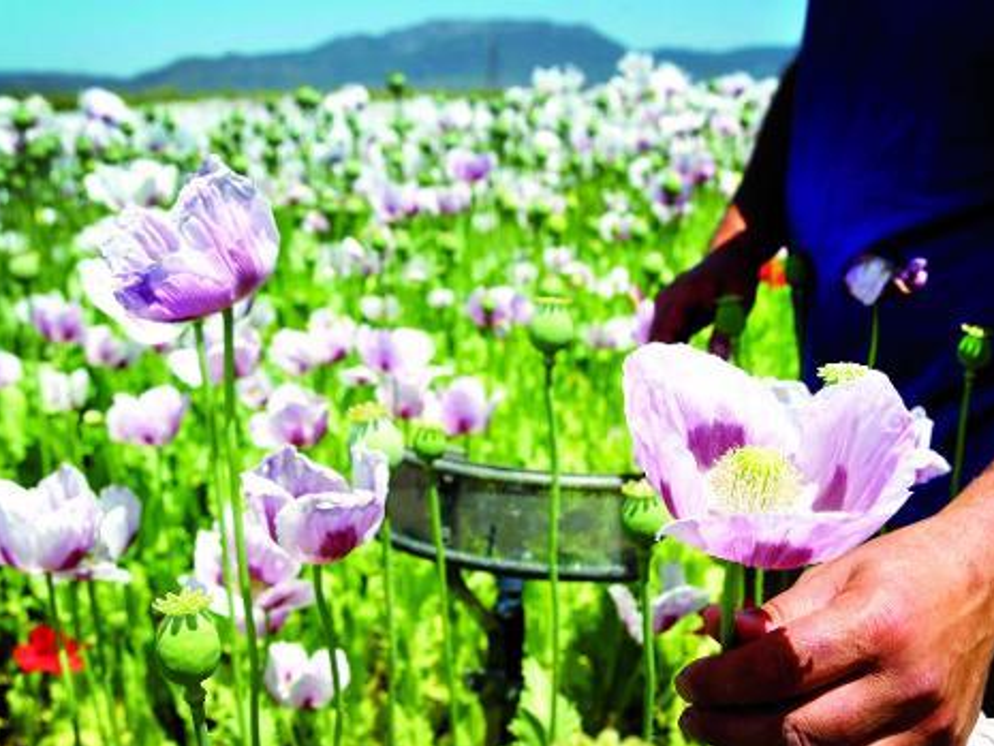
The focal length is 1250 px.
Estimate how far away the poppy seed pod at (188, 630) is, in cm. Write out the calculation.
Opposite edges: (188, 587), (188, 685)
Real span ≈ 5.5 cm
Span in pixels = 685 - 587 = 98 px
Distance from the camera = focal length * real span / span in pixels = 1250 * 5.5 / 98 = 70.2 cm
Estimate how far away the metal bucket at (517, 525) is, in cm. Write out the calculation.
Opposite edges: (386, 509), (632, 539)
Real span ≈ 24.5 cm
Span in pixels = sqrt((632 - 386)^2 + (539 - 509)^2) = 248 px
Distance from the camera = focal length * real span / span in pixels = 1250 * 24.5 / 248 = 123.5 cm
